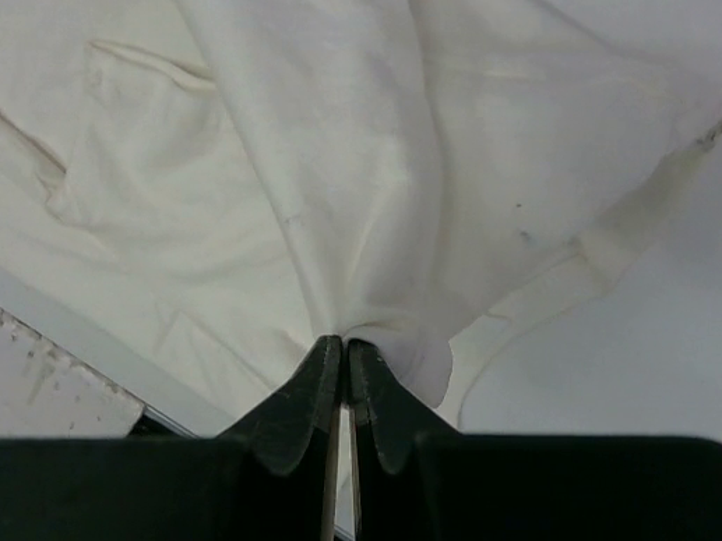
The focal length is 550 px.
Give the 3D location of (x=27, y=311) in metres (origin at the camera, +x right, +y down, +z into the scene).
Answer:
(-0.227, 0.028, 0.364)

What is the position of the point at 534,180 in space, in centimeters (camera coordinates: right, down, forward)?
(7.5, -3.9, 24.2)

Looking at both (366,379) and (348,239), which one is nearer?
(366,379)

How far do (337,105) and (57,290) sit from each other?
0.843 feet

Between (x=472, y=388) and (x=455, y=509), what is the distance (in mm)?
308

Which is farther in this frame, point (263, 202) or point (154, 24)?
point (263, 202)

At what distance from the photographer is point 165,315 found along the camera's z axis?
0.34 metres

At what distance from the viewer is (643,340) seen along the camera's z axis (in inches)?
11.55

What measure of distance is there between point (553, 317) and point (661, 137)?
0.342 feet

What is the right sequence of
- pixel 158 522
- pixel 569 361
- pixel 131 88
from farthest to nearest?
pixel 569 361 → pixel 131 88 → pixel 158 522

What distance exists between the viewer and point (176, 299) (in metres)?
0.33

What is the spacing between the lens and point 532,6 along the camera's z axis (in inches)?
8.88

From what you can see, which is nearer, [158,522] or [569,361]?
[158,522]

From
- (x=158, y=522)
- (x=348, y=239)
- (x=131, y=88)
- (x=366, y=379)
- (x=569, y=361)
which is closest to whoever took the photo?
(x=158, y=522)

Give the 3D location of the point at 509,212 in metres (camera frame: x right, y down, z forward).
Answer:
(0.066, -0.026, 0.246)

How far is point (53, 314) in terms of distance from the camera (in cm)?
36.1

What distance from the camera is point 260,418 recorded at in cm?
8.7

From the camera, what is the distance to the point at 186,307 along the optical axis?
0.34 metres

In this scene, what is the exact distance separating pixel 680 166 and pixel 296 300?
20.3cm

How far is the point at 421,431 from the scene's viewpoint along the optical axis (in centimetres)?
8.2

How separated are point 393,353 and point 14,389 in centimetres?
38.0

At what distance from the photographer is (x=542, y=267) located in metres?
0.28

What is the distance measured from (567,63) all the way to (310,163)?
0.13 meters
